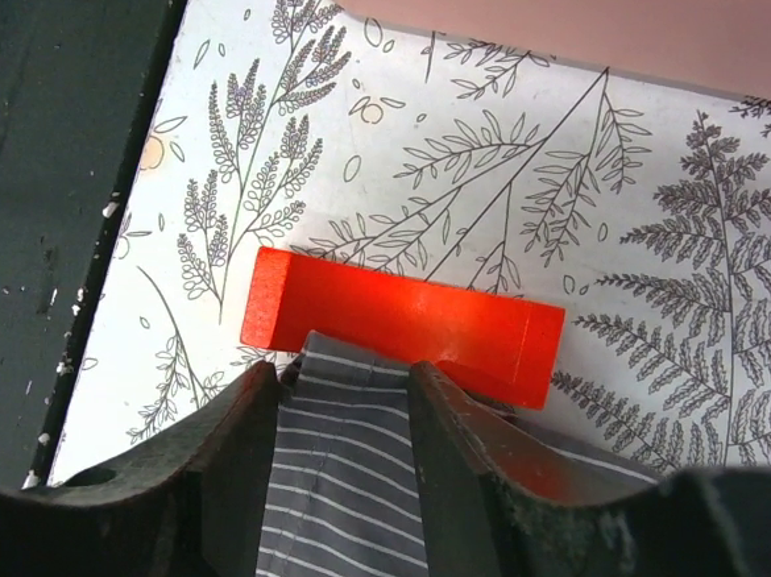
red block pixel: (401, 326)
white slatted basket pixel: no white slatted basket in view
